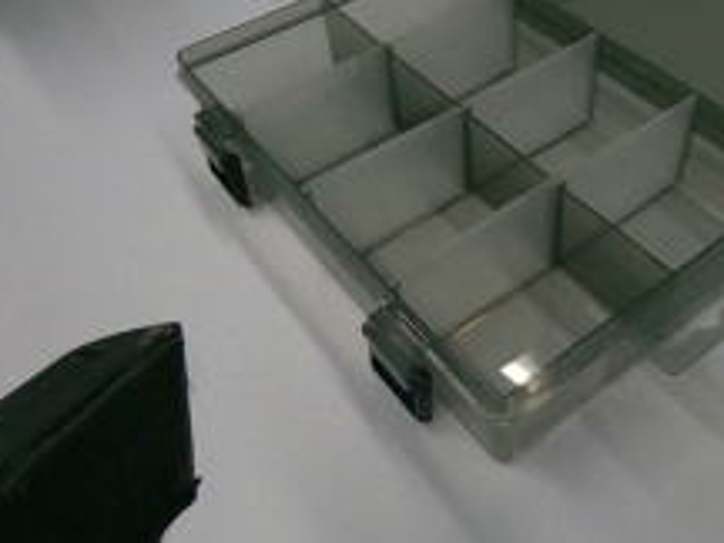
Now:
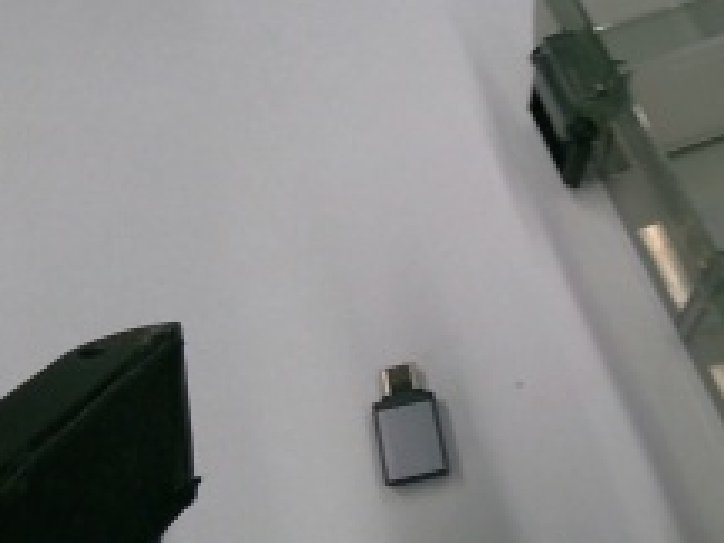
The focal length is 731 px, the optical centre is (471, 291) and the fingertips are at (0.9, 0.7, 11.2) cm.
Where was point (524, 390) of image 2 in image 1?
[232, 332]
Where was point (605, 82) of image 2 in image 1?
[231, 127]
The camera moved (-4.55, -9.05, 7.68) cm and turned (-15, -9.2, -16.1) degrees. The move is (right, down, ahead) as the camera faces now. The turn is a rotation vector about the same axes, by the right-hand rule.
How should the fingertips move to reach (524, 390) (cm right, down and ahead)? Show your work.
Match in image 1: (232, 332)
Lens distortion: small
Corrected for the turn = (232, 332) rotated by (15, 9.2, 16.1) degrees = (375, 91)
Disparity in y = 91 - 390 = -299 px
Pixels from centre = 91 - 291 = -200 px
Depth = (focal length * move down - pixels from centre * move ahead) / disparity = (731 * (-9.05) - (-200) * 7.68) / (-299) = (-6615.55 - (-1536)) / (-299) = -5079.55 / (-299) = 17.0 cm
Right of the camera = (x - centre x) * depth / focal length = (524 - 471) * 17.0 / 731 = 1.2 cm
Down from the camera = (y - centre y) * depth / focal length = (390 - 291) * 17.0 / 731 = 2.3 cm
Offset = (right, down, depth) - fingertips = (1.2, 2.3, 17.0) - (0.9, 0.7, 11.2) = (0.3, 1.6, 5.8) cm
Would the fingertips close on that exact spot? no
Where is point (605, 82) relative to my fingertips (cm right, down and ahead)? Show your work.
Match in image 1: (231, 127)
Lens distortion: small
Corrected for the turn = (231, 127) rotated by (15, 9.2, 16.1) degrees = (422, -130)
Disparity in y = -130 - 82 = -212 px
Pixels from centre = -130 - 291 = -421 px
Depth = (focal length * move down - pixels from centre * move ahead) / disparity = (731 * (-9.05) - (-421) * 7.68) / (-212) = (-6615.55 - (-3233.28)) / (-212) = -3382.27 / (-212) = 16.0 cm
Right of the camera = (x - centre x) * depth / focal length = (605 - 471) * 16.0 / 731 = 2.9 cm
Down from the camera = (y - centre y) * depth / focal length = (82 - 291) * 16.0 / 731 = -4.6 cm
Offset = (right, down, depth) - fingertips = (2.9, -4.6, 16.0) - (0.9, 0.7, 11.2) = (2.0, -5.3, 4.8) cm
Would the fingertips close on that exact spot? no
